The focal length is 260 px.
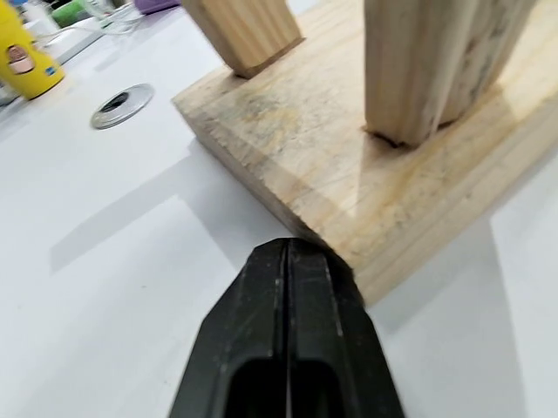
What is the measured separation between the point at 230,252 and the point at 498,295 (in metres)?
0.090

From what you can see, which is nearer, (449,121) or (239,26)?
(449,121)

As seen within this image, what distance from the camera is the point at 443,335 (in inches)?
2.92

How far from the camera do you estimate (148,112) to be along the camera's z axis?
212 mm

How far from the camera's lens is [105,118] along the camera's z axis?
224mm

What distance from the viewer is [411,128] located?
7.1 cm

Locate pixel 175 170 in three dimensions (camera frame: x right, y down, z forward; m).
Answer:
(-0.065, -0.034, 0.156)

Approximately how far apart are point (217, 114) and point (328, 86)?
0.172 feet

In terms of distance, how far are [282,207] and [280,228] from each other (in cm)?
2.1

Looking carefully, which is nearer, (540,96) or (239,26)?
(540,96)

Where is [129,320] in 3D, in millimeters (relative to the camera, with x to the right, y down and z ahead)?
(-63, 37, 106)

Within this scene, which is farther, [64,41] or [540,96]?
[64,41]

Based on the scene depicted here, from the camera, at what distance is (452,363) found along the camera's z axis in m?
0.070

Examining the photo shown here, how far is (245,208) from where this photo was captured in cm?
11.9

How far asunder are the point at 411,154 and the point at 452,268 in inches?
1.51

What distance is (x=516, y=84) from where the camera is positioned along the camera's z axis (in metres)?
0.074

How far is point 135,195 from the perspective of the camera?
0.153 meters

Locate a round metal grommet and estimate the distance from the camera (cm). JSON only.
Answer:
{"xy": [122, 105], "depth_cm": 23.0}
